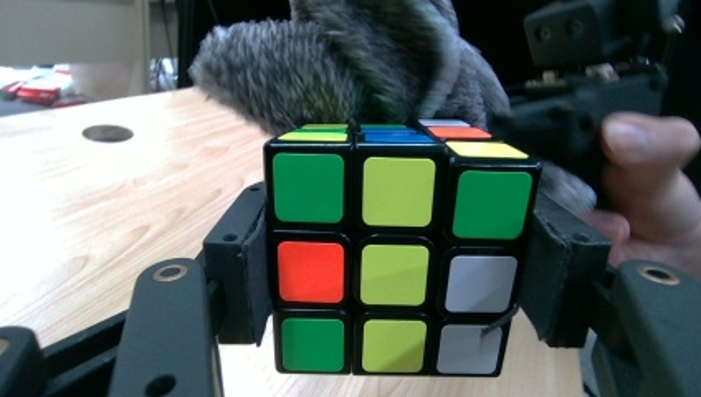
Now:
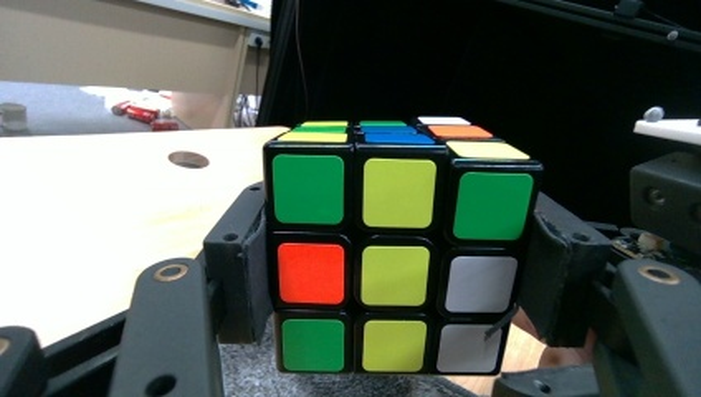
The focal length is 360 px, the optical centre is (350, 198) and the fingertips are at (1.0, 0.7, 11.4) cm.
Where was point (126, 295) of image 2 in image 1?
[73, 284]
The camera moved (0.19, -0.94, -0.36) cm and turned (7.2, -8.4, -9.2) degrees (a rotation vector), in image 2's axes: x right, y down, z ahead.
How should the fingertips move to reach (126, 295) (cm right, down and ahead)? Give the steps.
Same point in image 1: (73, 284)
Lens distortion: small
Corrected for the turn = (73, 284) rotated by (-7.2, 8.4, 9.2) degrees = (130, 283)
Parallax in y = 283 - 295 = -12 px
Pixels from centre = 283 - 198 = 85 px
Depth = (focal length * move down - pixels from centre * move ahead) / parallax = (360 * (-0.94) - 85 * (-0.36)) / (-12) = (-338.4 - (-30.6)) / (-12) = -307.8 / (-12) = 25.7 cm
Right of the camera: about -16.2 cm
Down from the camera: about 6.9 cm
From the fingertips = (right, down, depth) - fingertips = (-16.2, 6.9, 25.7) - (1.0, 0.7, 11.4) = (-17.2, 6.2, 14.3) cm
Between the fingers? no
